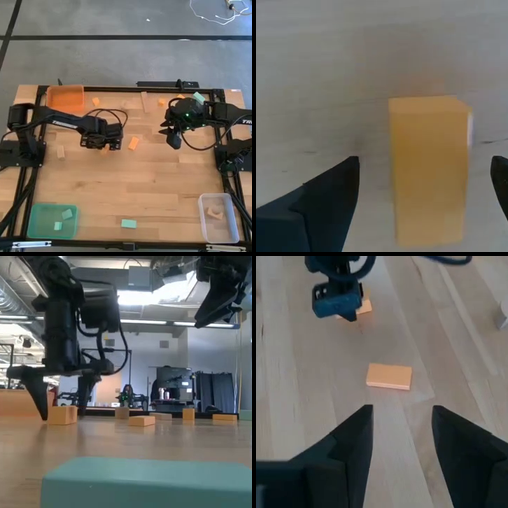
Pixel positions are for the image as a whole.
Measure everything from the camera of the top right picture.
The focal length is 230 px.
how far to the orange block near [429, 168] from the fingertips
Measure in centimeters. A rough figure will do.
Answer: 2
